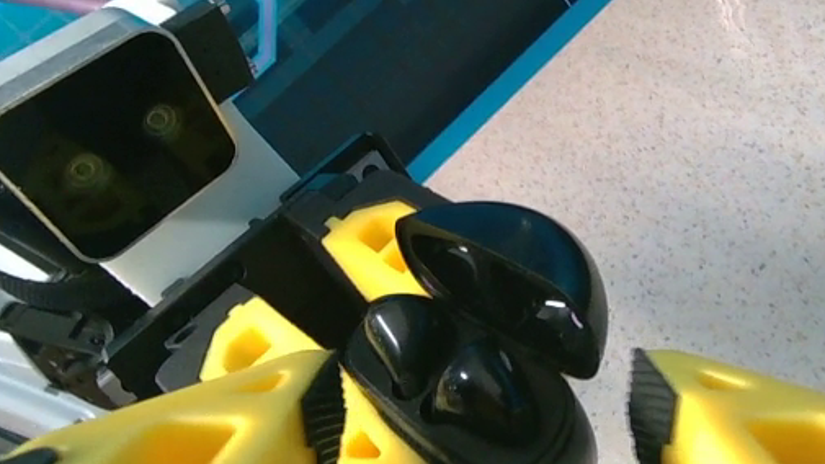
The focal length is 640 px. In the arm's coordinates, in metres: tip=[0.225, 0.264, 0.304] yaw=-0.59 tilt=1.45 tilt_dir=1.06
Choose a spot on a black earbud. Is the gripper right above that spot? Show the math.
Black earbud: at (410, 334)
Where the gripper would land: (487, 383)
Offset right in the picture ≈ -0.012 m
Offset up in the picture ≈ 0.010 m
Picture right, in the arm's axes = (cos(yaw), sin(yaw)) = (cos(-0.59), sin(-0.59)) = (0.831, -0.556)
Picture up, in the arm's axes = (-sin(yaw), cos(yaw)) = (0.556, 0.831)
Move = offset right × picture right + offset up × picture up = -0.012 × (0.831, -0.556) + 0.010 × (0.556, 0.831) = (-0.004, 0.015) m
New position = tip + move = (0.225, 0.264) + (-0.004, 0.015) = (0.221, 0.279) m
Length of the move = √((-0.004)² + 0.015²) = 0.016 m
Lined up (within 0.02 m)? 0.016 < 0.02, so yes
